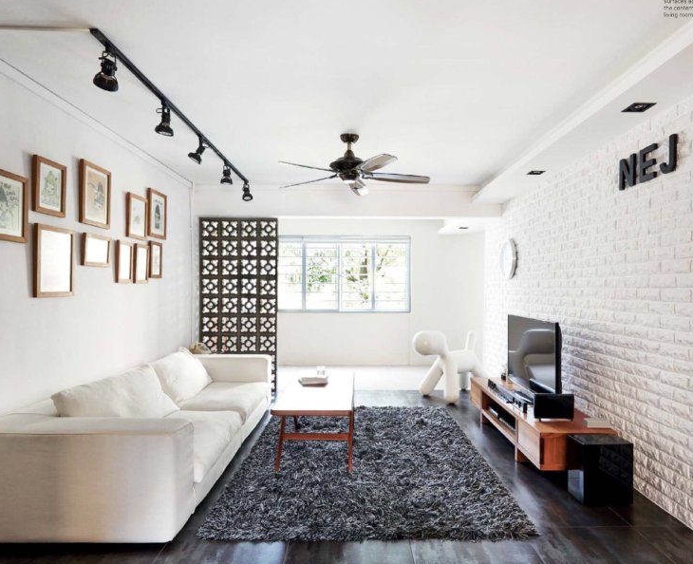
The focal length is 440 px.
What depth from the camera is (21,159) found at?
2.56m

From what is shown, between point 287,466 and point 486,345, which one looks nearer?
point 287,466

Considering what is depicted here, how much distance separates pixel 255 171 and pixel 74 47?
8.13ft

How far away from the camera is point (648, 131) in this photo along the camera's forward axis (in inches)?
109

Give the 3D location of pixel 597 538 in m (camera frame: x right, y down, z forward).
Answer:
(1.33, 1.36, 2.37)

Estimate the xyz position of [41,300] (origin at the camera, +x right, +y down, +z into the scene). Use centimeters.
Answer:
(-187, 11, 272)

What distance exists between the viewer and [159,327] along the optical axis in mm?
4413

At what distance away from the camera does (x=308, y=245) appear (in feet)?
24.7

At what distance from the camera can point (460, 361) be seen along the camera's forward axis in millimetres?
5389

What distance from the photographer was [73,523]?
7.34 feet

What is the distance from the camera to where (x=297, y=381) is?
406 cm

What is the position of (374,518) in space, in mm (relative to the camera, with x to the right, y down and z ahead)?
(158, 1327, 2504)

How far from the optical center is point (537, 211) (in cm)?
442

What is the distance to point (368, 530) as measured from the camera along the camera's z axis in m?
2.40

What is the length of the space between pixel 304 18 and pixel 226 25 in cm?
36

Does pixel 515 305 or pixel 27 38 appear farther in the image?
pixel 515 305

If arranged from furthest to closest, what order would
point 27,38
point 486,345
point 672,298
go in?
point 486,345, point 672,298, point 27,38

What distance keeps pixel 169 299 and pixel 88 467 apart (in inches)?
104

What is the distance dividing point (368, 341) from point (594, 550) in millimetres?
5254

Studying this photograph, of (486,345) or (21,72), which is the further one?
(486,345)

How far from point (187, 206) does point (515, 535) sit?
4.55 meters

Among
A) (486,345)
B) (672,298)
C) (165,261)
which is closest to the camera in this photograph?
(672,298)

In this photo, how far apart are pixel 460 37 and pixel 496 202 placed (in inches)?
141
